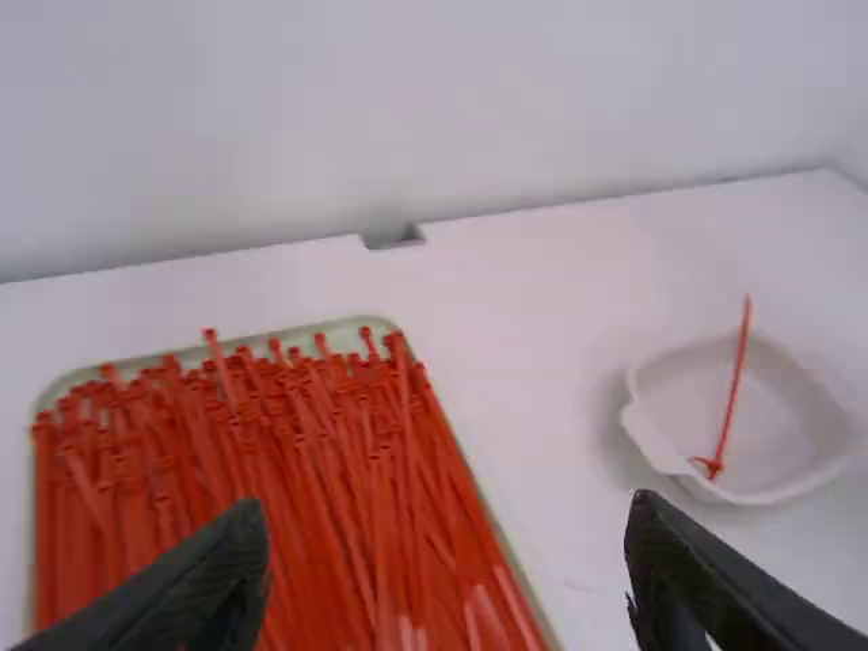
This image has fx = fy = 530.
In the left-right direction, the pale tray at (x=356, y=328) is displaced from the claw by 7.7 cm to the left.
The side offset from the fingertips to the white dish at (x=651, y=431) works out to 14.9 cm to the right.
Counting only the direction the gripper points, the pale tray at (x=356, y=328) is ahead of the jaw tips by 33.7 cm.
